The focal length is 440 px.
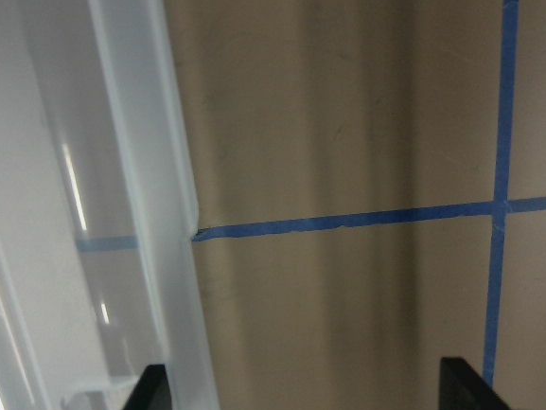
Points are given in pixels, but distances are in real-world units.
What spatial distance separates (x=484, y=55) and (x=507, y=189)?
0.315 ft

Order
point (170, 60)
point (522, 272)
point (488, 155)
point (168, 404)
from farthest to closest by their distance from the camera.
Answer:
point (522, 272), point (488, 155), point (170, 60), point (168, 404)

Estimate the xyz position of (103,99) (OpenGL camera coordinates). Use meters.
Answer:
(-0.114, 0.070, -0.295)

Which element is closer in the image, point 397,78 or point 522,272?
point 397,78

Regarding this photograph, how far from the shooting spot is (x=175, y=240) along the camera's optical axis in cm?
32.4

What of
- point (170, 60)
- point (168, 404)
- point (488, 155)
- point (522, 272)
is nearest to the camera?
point (168, 404)

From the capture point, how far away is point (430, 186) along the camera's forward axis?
315mm

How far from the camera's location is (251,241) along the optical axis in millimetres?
326

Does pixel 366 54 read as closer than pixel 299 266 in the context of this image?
Yes

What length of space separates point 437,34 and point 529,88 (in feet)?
0.242

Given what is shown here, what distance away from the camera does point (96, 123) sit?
300mm

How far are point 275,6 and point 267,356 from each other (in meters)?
0.259

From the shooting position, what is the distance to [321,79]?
29.4 centimetres

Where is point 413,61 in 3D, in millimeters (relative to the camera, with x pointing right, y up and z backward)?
(92, 95, -291)

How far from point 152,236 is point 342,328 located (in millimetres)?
163

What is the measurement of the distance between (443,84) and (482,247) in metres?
0.125

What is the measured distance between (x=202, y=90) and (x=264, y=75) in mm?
43

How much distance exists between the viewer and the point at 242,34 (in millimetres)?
285

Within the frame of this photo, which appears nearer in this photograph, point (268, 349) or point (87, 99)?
point (87, 99)

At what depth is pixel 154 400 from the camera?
0.123m

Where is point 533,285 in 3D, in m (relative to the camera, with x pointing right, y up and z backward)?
(0.201, -0.062, -0.339)

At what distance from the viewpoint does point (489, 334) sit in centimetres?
35.1

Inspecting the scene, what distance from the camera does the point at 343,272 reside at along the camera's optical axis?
334 mm
